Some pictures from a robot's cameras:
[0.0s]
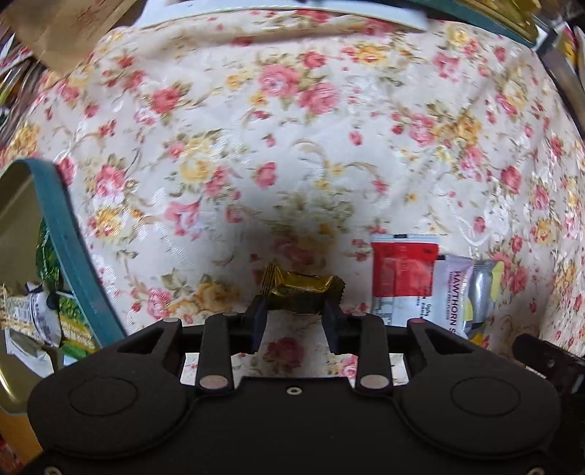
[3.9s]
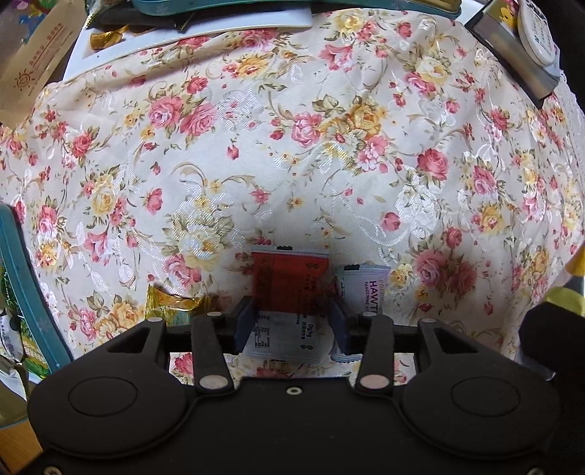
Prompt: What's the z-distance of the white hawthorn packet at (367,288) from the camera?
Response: ~167mm.

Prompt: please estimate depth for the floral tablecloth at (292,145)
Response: ~175mm.

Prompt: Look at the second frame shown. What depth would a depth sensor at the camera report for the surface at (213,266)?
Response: ~173mm.

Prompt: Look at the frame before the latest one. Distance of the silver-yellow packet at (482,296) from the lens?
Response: ~178mm.

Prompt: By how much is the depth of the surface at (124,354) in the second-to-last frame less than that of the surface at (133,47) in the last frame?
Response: 90mm.

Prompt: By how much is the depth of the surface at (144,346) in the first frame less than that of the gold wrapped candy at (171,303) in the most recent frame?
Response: 87mm.

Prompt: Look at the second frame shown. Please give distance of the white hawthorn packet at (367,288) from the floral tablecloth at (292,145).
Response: ~105mm.

